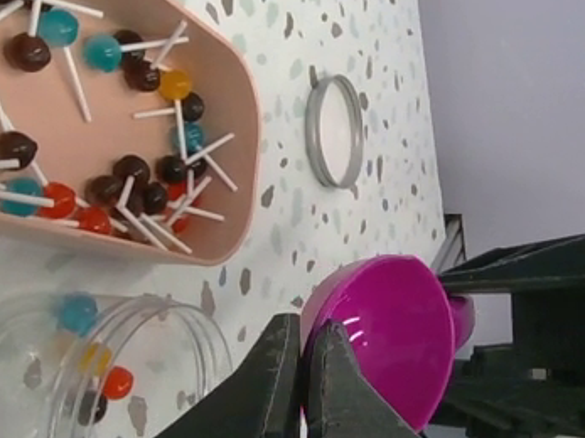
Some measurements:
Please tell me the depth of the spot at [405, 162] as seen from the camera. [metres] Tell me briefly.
It's about 0.666 meters away.
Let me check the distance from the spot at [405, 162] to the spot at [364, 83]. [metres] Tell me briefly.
roughly 0.127 meters
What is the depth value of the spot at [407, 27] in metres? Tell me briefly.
Close to 0.673 meters.
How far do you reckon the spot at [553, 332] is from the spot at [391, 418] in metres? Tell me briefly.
Straight line: 0.212 meters.
